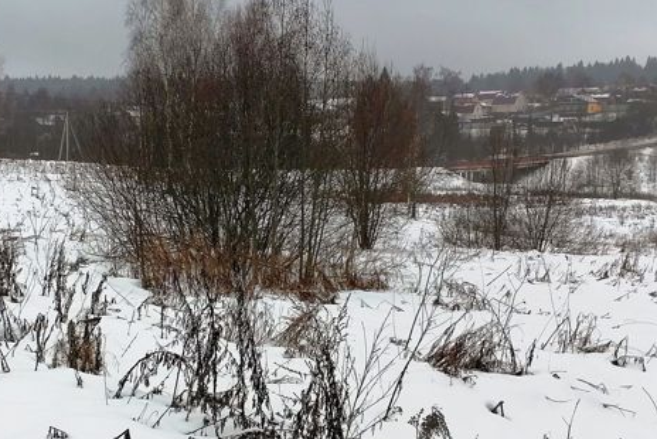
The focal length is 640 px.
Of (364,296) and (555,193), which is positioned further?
(555,193)

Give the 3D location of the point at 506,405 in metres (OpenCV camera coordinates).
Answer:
(1.11, 1.18, 4.10)

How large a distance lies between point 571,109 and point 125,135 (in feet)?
254

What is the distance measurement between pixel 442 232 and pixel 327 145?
7510 millimetres

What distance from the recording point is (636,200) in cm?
3349

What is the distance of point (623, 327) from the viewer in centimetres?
674

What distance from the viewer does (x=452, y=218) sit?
54.7 feet

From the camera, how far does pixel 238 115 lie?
7598 millimetres

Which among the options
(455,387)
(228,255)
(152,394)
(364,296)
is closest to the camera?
(152,394)

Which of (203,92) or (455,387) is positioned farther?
(203,92)

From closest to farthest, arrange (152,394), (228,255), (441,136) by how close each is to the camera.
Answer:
1. (152,394)
2. (228,255)
3. (441,136)

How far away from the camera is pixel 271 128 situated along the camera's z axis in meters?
7.86

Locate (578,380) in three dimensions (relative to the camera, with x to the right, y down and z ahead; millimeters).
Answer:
(1753, 1152, 4691)

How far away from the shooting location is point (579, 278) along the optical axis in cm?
1009

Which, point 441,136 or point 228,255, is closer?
point 228,255

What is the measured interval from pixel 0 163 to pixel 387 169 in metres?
19.8

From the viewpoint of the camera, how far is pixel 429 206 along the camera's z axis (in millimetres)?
21472

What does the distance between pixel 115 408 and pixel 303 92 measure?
240 inches

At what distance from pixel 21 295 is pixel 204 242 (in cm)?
291

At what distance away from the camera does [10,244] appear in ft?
21.5

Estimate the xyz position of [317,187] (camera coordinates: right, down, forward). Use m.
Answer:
(-0.18, -0.42, 8.69)

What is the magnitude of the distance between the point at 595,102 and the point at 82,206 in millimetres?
82020

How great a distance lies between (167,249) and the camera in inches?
298
